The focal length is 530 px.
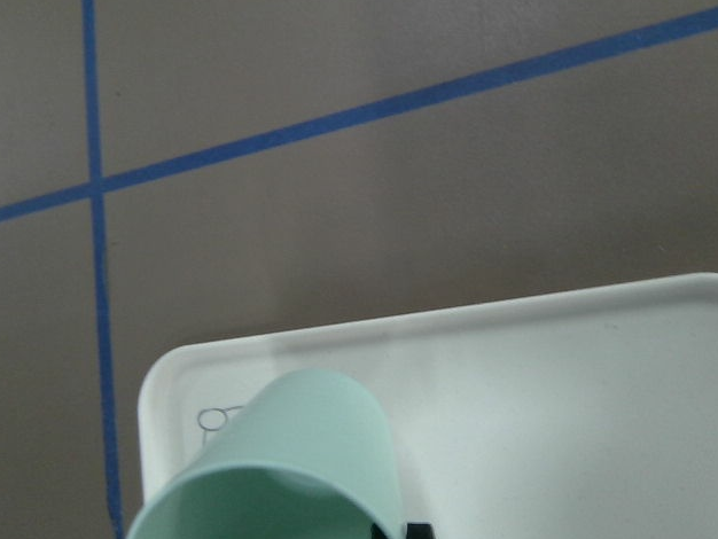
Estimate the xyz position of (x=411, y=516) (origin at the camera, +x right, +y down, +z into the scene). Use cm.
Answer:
(2.5, 11.8, 25.4)

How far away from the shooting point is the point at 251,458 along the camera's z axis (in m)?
0.135

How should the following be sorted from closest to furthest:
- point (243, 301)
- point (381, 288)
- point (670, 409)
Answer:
point (670, 409), point (381, 288), point (243, 301)

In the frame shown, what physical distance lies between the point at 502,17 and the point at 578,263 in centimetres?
12.7

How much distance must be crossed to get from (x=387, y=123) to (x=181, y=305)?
15.6 cm

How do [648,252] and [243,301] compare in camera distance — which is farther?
[243,301]

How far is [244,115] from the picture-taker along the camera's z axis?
303 millimetres

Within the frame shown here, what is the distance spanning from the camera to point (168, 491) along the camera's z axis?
14.3 centimetres

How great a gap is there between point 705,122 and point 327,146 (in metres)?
0.177

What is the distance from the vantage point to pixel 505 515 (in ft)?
0.792

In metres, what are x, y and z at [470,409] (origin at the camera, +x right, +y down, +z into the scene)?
(0.052, 0.066, 0.249)

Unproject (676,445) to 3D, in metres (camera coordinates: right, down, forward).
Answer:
(0.133, 0.074, 0.222)

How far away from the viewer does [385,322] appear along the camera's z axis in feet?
0.861

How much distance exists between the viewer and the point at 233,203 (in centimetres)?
30.1

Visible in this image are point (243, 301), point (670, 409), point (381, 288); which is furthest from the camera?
point (243, 301)

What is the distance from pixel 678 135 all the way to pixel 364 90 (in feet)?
0.495

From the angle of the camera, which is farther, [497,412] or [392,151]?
[392,151]

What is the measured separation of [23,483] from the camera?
0.334 m

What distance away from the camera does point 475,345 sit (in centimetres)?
25.0

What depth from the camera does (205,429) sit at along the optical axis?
0.956ft

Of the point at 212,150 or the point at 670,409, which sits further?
the point at 212,150

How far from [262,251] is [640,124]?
197 mm
